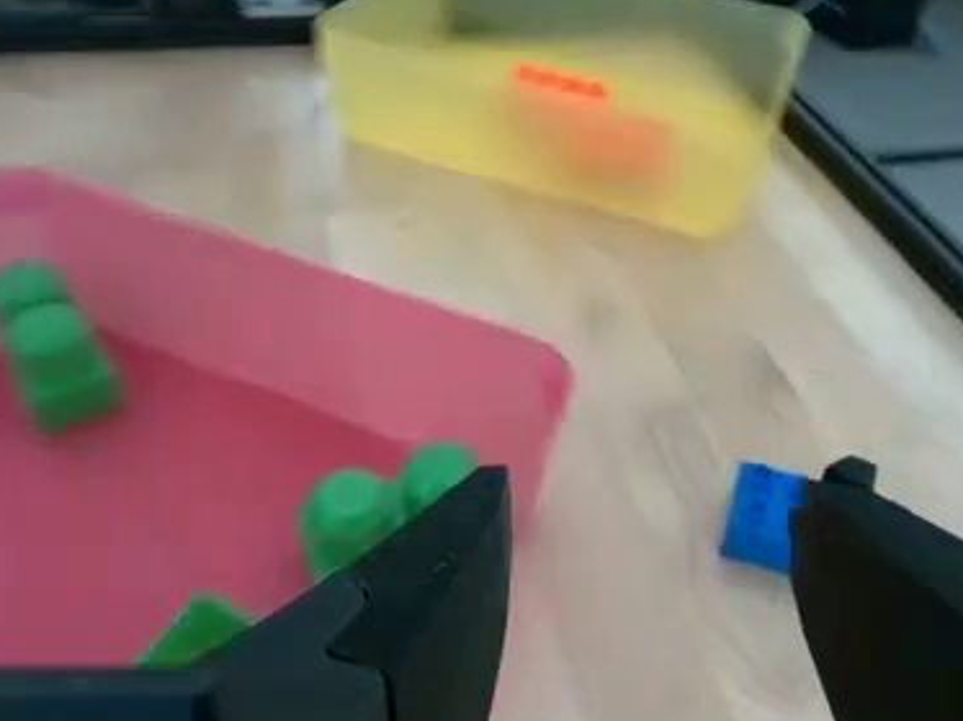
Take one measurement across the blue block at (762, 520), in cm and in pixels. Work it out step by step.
Actual span ≈ 3.5 cm
Edge pixels: (754, 562), (773, 468)
Apparent span = √((773 − 754)² + (562 − 468)²) = 96 px
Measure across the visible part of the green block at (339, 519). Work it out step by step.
Actual span ≈ 3.3 cm
Edge pixels: (304, 547), (387, 482)
Apparent span = √((387 − 304)² + (547 − 482)²) = 105 px
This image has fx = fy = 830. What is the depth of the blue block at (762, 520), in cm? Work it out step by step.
Distance from the camera = focal length × actual span ÷ apparent span = 830 × 3.5 ÷ 96 = 30.3 cm
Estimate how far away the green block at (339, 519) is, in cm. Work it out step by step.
Distance from the camera = focal length × actual span ÷ apparent span = 830 × 3.3 ÷ 105 = 26.1 cm
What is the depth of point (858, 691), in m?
0.085
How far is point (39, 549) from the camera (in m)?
0.281
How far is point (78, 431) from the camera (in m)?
0.318
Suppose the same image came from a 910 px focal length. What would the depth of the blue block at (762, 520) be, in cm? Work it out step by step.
Distance from the camera = focal length × actual span ÷ apparent span = 910 × 3.5 ÷ 96 = 33.2 cm
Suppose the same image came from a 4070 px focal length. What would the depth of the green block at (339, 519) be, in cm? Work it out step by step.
Distance from the camera = focal length × actual span ÷ apparent span = 4070 × 3.3 ÷ 105 = 127.9 cm
